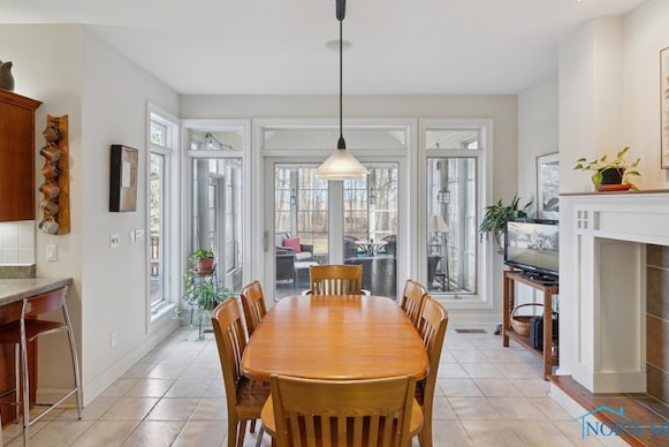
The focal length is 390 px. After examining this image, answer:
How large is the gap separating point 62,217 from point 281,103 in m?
2.54

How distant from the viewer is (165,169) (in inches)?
171

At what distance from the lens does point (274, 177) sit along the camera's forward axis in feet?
15.3

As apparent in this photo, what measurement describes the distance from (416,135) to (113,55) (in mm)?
3045

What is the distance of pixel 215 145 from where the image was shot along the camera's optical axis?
4.73 m

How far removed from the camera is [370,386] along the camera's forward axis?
117 cm

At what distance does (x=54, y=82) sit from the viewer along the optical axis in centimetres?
273

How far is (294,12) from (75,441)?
2.99 m

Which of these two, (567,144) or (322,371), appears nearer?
(322,371)

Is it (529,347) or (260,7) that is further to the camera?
(529,347)

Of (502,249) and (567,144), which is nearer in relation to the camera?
(567,144)

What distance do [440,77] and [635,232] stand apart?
2284 millimetres

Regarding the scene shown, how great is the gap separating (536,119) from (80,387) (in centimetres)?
462

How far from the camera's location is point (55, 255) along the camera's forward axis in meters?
2.75

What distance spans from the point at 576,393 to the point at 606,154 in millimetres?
1616

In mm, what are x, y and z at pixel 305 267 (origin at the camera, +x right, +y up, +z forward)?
(-349, -535, 4760)

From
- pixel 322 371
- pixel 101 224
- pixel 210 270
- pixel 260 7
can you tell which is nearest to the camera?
pixel 322 371

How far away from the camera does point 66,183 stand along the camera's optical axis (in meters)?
2.75

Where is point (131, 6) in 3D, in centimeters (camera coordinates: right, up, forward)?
(-131, 140, 249)

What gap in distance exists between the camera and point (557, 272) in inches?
126

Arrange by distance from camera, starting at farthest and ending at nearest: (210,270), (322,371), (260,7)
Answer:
(210,270)
(260,7)
(322,371)

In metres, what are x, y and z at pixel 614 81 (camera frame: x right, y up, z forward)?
(1.89, 0.96, 2.62)

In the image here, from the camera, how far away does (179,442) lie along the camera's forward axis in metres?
2.36
